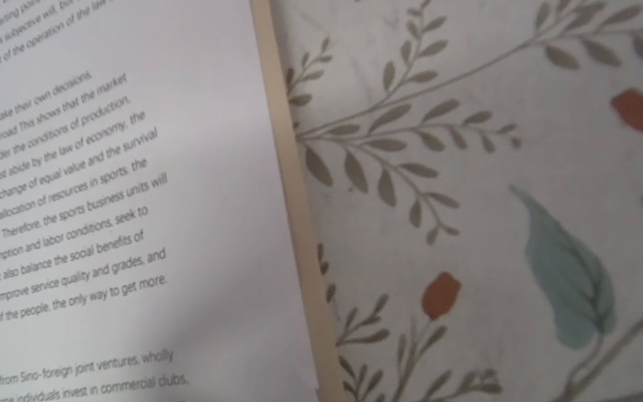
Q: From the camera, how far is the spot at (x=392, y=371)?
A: 10.1 centimetres.
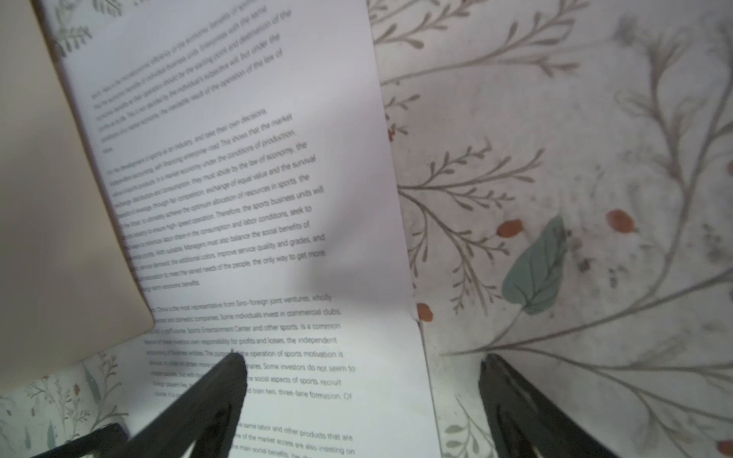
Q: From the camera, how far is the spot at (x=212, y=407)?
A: 7.5 centimetres.
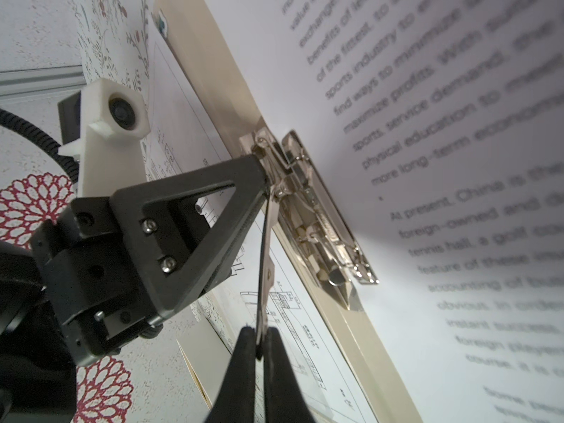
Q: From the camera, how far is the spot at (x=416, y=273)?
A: 9.0 centimetres.
